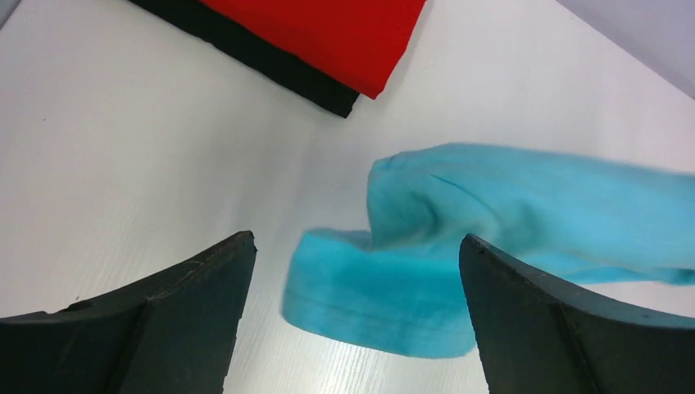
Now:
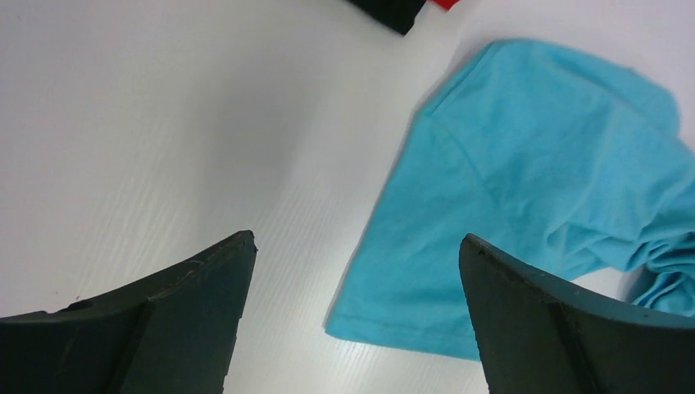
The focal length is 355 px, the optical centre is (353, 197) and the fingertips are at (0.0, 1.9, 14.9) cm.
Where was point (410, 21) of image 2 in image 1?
[349, 108]
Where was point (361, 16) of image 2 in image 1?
[309, 104]
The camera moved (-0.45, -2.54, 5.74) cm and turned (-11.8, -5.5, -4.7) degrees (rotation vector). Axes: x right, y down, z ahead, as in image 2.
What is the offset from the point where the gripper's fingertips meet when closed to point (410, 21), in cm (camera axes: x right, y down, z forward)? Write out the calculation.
Match in image 1: (349, 108)
Lens distortion: small
Corrected for the turn = (349, 108) rotated by (11.8, 5.5, 4.7) degrees = (395, 26)
Parallax in x = 395 − 410 = -15 px
Pixels from centre = 395 − 353 = 42 px
Depth = (focal length × move right − pixels from centre × move ahead) ÷ parallax = (355 × (-0.45) − 42 × 5.74) ÷ (-15) = (-159.75 − 241.08) ÷ (-15) = -400.83 ÷ (-15) = 26.7 cm
Right of the camera = (x − centre x) × depth ÷ focal length = (410 − 353) × 26.7 ÷ 355 = 4.3 cm
Down from the camera = (y − centre y) × depth ÷ focal length = (21 − 197) × 26.7 ÷ 355 = -13.2 cm
Offset = (right, down, depth) − fingertips = (4.3, -13.2, 26.7) − (0.0, 1.9, 14.9) = (4.3, -15.1, 11.8) cm
Between the fingers? no
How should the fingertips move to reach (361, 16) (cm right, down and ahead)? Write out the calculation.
Match in image 1: (309, 104)
Lens distortion: small
Corrected for the turn = (309, 104) rotated by (11.8, 5.5, 4.7) degrees = (353, 19)
Parallax in x = 353 − 361 = -8 px, too small to triangulate
Depth by eye ≈ 26.6 cm
Right of the camera = (x − centre x) × depth ÷ focal length = (361 − 353) × 26.6 ÷ 355 = 0.6 cm
Down from the camera = (y − centre y) × depth ÷ focal length = (16 − 197) × 26.6 ÷ 355 = -13.6 cm
Offset = (right, down, depth) − fingertips = (0.6, -13.6, 26.6) − (0.0, 1.9, 14.9) = (0.6, -15.5, 11.7) cm
Between the fingers? no
